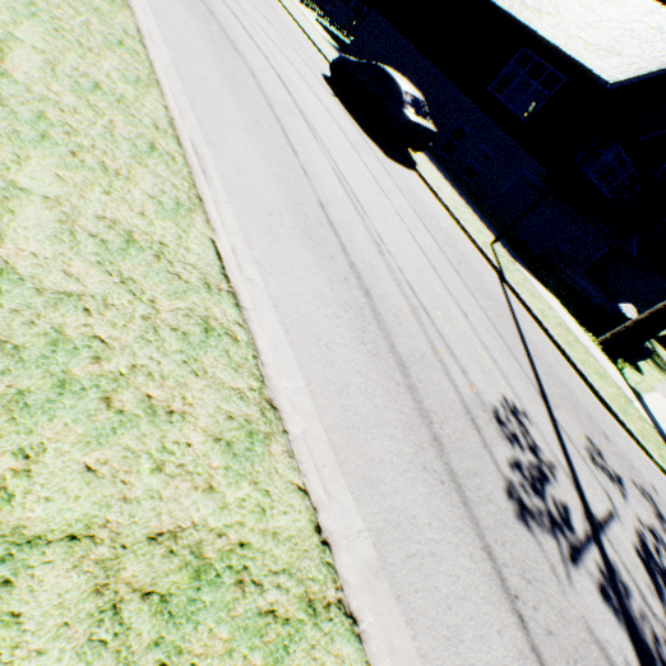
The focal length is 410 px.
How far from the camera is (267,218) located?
18.0 feet

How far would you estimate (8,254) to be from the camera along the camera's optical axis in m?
2.82

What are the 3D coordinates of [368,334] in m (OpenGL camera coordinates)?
(0.45, -0.01, -5.19)

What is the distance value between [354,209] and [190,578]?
6586 millimetres

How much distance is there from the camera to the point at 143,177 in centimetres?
424

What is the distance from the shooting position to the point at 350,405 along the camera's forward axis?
417cm

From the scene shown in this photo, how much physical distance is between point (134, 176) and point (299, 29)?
18.3m

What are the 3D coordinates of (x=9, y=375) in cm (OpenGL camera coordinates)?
(-186, -24, -239)

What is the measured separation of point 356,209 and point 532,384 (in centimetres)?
461

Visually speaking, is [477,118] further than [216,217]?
Yes

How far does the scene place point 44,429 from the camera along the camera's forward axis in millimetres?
2329

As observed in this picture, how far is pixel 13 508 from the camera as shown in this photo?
6.74 ft

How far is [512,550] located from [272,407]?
2965 mm

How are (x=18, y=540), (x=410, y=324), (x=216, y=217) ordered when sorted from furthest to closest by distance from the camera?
(x=410, y=324)
(x=216, y=217)
(x=18, y=540)

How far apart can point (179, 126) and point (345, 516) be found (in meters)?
5.18

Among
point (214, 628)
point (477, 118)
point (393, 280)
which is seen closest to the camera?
point (214, 628)

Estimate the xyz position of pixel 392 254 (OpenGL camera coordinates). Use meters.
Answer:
(1.09, 1.45, -7.38)

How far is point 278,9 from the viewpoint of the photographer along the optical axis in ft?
59.1

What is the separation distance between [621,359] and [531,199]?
401 inches

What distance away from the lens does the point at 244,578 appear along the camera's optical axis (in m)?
2.49

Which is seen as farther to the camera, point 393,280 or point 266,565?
point 393,280

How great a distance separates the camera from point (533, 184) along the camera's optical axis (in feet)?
62.9

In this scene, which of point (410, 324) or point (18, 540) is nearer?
point (18, 540)
